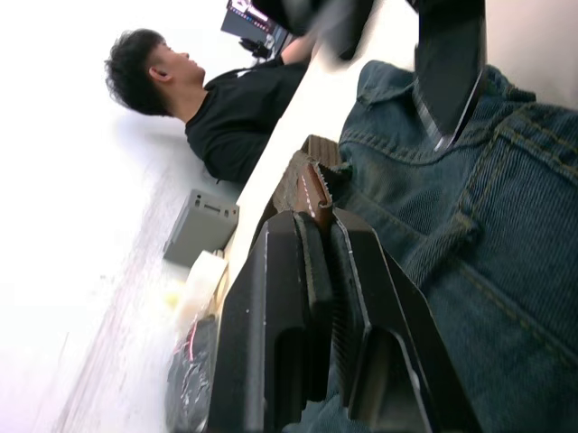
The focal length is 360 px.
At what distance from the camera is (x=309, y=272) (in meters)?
0.067

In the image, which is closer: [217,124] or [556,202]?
[556,202]

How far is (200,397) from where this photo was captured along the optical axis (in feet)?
1.582

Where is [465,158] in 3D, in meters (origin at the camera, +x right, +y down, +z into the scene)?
(0.085, -0.027, 0.167)

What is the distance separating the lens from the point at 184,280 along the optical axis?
78.2 centimetres

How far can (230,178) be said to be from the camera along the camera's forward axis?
93.3 cm

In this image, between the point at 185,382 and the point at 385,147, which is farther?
the point at 185,382

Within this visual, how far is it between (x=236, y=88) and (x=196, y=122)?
0.139 metres

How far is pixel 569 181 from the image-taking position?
0.380 ft

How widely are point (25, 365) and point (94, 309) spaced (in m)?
0.128

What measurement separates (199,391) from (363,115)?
0.418 meters

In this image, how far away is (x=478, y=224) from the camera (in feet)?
0.446

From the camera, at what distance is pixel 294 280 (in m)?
0.064

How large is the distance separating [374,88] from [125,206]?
2.367 ft

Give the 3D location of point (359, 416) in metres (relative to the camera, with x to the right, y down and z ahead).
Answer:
(0.014, 0.038, 0.067)

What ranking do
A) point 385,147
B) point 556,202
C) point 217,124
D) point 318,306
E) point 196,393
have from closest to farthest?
point 318,306
point 556,202
point 385,147
point 196,393
point 217,124

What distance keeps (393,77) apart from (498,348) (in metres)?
0.228

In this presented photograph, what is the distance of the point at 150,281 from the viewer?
74.6 centimetres

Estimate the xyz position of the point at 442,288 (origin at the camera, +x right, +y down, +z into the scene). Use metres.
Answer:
(0.062, 0.029, 0.139)

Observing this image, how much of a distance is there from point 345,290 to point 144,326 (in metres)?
0.695

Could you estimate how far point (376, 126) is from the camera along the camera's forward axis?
28.0cm

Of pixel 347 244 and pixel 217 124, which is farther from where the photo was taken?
pixel 217 124

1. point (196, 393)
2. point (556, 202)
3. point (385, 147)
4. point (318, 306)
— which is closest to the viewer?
point (318, 306)
